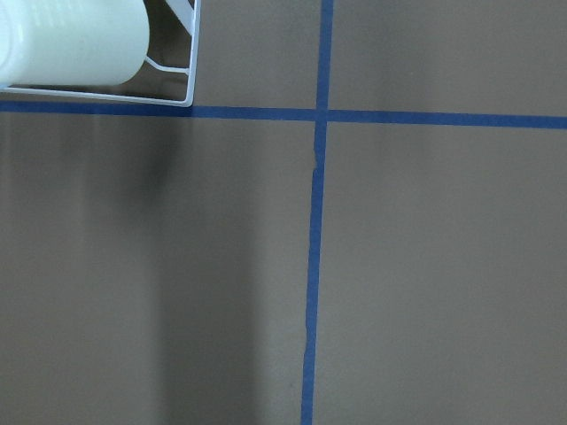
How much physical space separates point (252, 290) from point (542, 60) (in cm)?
30.6

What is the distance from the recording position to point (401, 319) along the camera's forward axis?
0.350 m

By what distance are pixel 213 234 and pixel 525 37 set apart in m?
0.304

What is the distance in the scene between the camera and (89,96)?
0.345 meters

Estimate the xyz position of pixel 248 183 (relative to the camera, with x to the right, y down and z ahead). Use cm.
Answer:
(-3.1, -2.3, 35.0)

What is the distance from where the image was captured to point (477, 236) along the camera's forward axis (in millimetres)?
342

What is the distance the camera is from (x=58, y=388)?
0.369 metres

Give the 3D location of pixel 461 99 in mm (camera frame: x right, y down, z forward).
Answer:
(145, -92, 337)

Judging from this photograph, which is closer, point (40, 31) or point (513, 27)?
point (40, 31)

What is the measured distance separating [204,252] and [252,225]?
4.8 cm

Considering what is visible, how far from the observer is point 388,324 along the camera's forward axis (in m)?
0.351

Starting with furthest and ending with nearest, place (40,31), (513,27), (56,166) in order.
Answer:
1. (56,166)
2. (513,27)
3. (40,31)

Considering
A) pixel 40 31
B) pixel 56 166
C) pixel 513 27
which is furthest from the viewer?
pixel 56 166

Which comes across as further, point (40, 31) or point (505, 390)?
point (505, 390)

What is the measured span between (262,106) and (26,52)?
0.184 meters

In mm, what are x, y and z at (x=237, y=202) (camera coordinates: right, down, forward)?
(-40, -8, 351)

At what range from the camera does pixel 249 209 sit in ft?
1.152

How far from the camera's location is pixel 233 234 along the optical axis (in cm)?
35.3

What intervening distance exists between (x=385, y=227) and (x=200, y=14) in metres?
0.237

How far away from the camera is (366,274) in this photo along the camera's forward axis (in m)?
0.349

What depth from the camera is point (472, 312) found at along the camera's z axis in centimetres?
34.6

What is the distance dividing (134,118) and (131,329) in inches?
7.30

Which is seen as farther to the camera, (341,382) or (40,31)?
(341,382)
